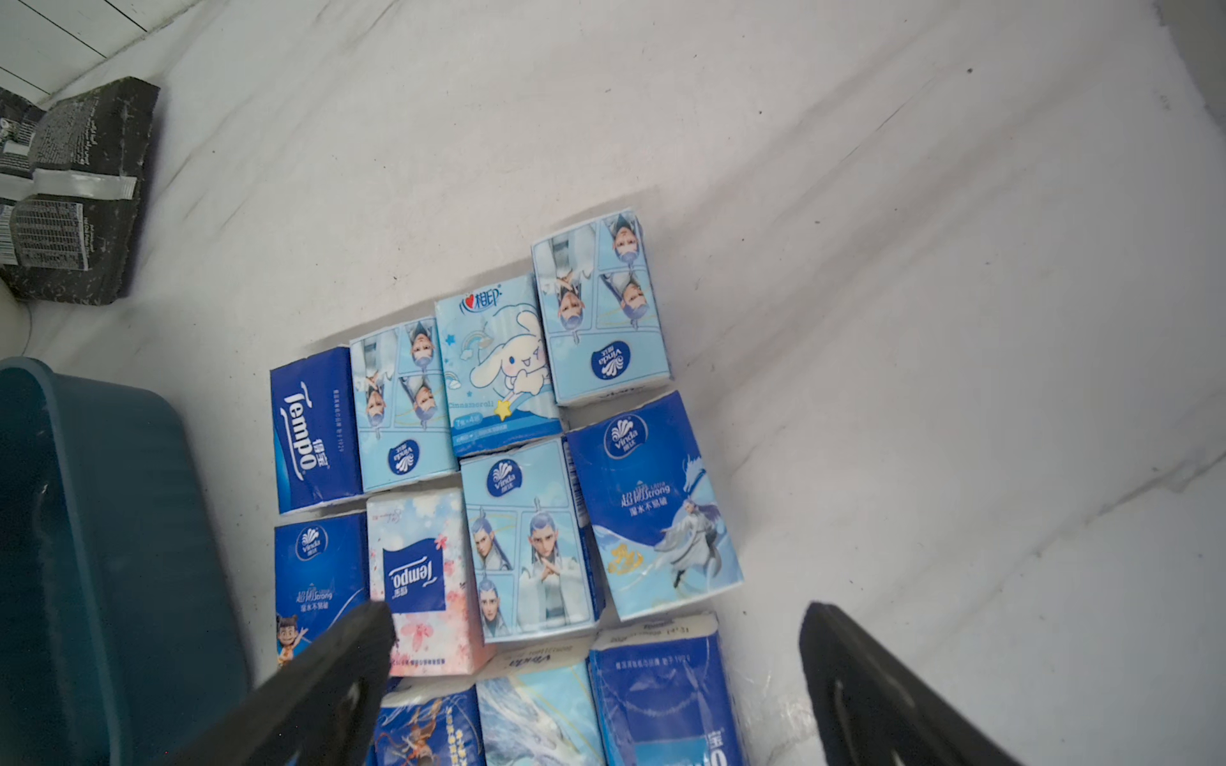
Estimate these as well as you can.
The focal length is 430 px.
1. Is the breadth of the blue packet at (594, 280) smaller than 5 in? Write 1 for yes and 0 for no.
1
